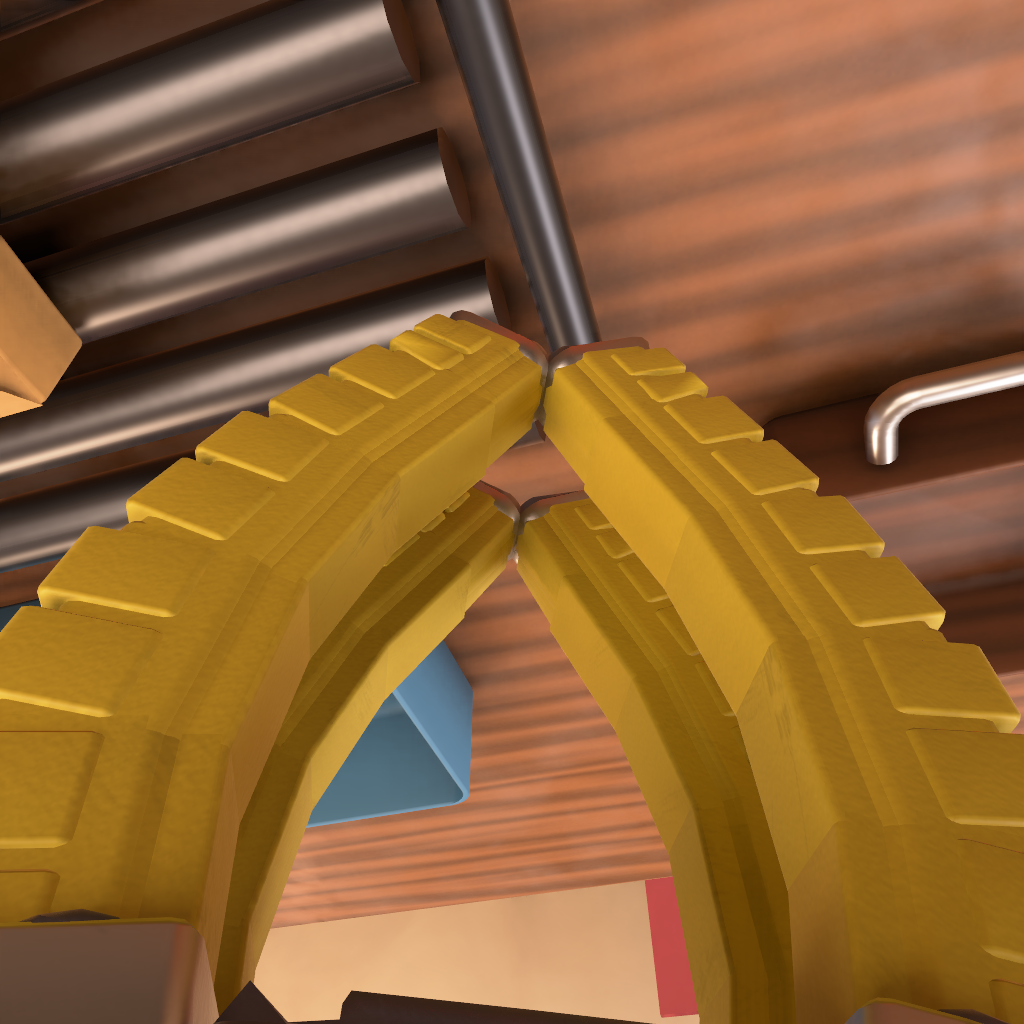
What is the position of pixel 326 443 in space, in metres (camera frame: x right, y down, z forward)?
(-0.022, -0.008, 0.101)

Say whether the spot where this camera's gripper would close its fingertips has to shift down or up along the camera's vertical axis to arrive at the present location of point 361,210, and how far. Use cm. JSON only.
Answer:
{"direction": "up", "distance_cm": 7.0}

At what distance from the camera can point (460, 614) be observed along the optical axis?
14.0 centimetres

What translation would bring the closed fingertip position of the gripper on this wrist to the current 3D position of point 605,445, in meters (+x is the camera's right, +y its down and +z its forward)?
(0.010, 0.001, -0.030)

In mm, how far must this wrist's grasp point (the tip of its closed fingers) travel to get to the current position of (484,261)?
125

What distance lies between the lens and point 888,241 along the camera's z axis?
0.264 metres

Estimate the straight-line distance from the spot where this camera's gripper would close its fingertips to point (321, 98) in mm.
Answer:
123

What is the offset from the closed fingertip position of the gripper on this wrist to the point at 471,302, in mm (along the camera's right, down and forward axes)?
(-15, -51, 104)

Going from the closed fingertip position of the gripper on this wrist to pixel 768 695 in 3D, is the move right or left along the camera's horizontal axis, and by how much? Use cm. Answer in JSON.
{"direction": "right", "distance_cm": 2.3}

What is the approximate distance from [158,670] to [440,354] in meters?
0.064

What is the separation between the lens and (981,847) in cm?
7.0

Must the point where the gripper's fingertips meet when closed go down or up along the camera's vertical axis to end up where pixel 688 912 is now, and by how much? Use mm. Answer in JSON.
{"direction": "down", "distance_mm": 60}

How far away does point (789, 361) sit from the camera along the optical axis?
29.4 centimetres

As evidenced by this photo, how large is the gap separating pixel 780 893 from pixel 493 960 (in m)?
2.568

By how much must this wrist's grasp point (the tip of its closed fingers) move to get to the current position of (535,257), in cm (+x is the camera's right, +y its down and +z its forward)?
(0.3, -5.9, 8.6)

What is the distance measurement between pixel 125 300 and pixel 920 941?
25.0 cm

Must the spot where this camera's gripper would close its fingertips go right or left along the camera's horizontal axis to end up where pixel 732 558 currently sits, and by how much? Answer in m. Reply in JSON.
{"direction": "right", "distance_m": 0.022}

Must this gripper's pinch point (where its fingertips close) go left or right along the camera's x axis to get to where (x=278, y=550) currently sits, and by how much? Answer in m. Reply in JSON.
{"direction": "left", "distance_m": 0.027}

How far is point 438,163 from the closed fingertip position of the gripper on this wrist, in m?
0.113

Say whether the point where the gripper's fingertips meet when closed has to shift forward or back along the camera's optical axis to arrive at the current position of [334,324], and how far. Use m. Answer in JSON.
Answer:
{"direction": "forward", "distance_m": 0.113}
